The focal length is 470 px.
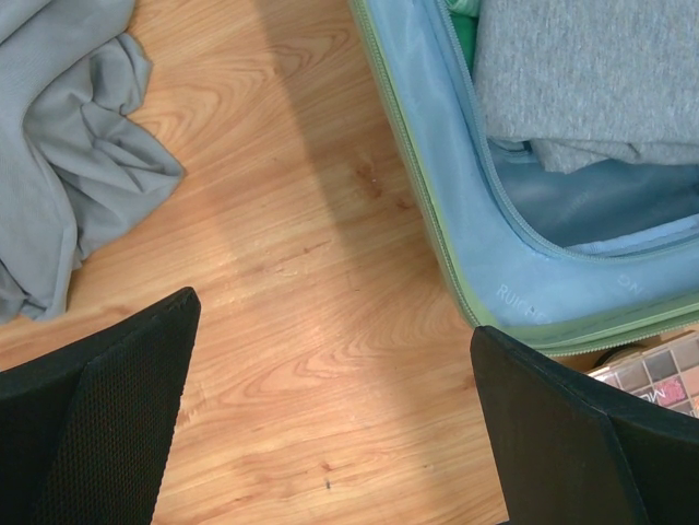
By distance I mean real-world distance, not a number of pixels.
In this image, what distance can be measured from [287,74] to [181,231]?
13.7 centimetres

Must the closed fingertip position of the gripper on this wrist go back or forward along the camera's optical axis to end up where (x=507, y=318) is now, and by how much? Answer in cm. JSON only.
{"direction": "forward", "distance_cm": 9.1}

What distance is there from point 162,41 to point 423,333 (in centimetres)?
28.3

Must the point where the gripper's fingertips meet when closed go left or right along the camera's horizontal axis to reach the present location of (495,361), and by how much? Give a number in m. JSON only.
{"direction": "right", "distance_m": 0.045}

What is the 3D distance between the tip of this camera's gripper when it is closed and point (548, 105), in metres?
0.190

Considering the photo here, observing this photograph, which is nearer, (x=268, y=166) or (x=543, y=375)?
(x=543, y=375)

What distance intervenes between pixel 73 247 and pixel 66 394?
0.278m

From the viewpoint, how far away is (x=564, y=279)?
9.48 inches

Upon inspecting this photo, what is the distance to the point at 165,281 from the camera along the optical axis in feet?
1.150

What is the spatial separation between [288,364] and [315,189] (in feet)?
0.434

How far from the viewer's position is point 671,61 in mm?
260

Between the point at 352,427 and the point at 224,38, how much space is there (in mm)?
299

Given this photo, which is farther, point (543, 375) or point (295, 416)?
point (295, 416)

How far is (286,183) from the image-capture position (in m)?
0.341

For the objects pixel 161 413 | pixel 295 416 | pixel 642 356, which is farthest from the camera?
pixel 295 416

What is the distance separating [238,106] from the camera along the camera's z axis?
1.103 feet

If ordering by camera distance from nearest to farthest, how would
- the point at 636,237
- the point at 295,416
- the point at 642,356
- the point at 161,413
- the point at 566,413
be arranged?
the point at 566,413 < the point at 161,413 < the point at 636,237 < the point at 642,356 < the point at 295,416

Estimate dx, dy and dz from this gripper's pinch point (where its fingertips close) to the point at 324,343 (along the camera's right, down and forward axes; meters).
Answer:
(-0.014, 0.041, 0.204)

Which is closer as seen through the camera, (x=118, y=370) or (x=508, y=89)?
(x=118, y=370)

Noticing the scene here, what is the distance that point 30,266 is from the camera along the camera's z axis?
314 mm

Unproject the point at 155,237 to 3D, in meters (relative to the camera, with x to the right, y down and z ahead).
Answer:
(-0.145, -0.018, 0.347)

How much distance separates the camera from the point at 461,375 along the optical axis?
13.94 inches

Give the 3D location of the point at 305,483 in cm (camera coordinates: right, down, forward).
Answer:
(-3.5, 17.3, 36.5)

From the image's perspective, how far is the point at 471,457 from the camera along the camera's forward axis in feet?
1.183

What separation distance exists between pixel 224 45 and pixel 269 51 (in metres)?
0.032

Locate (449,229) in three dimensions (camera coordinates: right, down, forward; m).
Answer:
(0.050, -0.017, 0.237)

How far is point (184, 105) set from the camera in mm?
336
